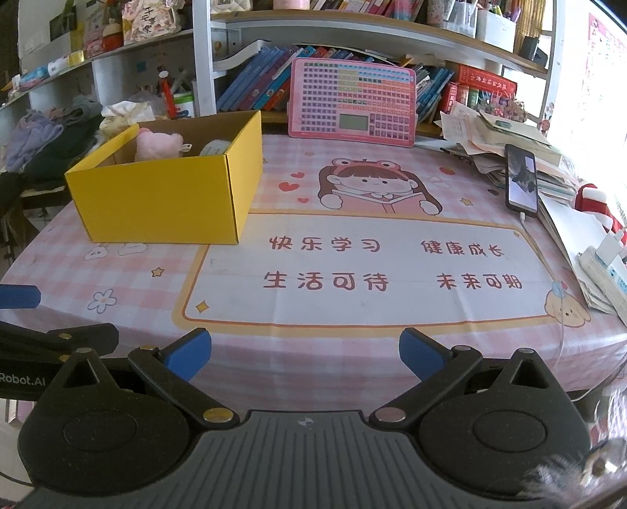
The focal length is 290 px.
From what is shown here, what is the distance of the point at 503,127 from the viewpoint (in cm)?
49.6

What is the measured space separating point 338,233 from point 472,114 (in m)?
0.620

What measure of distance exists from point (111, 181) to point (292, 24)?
65.1cm

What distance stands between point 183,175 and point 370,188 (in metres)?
0.311

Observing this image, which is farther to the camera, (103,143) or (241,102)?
(241,102)

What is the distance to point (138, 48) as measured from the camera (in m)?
0.714

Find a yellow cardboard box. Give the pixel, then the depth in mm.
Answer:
[165,204], 312 mm

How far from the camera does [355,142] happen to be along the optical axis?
0.659 metres

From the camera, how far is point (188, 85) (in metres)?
0.734

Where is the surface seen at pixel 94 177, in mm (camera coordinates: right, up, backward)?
(-257, 102, -285)

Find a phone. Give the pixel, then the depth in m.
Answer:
(521, 182), 0.440 m

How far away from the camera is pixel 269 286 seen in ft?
1.003

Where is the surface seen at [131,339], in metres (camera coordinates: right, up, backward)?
(-0.173, -0.080, -0.253)

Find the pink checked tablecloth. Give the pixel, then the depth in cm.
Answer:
(353,352), 24.8 cm

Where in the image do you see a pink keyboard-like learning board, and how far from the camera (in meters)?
(353, 102), 0.631 meters

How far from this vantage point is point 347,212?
41.5cm

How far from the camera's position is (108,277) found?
30.5 cm

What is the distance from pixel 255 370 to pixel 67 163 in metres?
0.628

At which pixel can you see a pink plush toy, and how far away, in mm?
[157, 145], 387 mm

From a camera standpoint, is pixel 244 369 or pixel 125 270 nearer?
pixel 244 369

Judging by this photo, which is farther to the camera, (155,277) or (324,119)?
(324,119)

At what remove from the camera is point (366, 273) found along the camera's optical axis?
1.055 feet
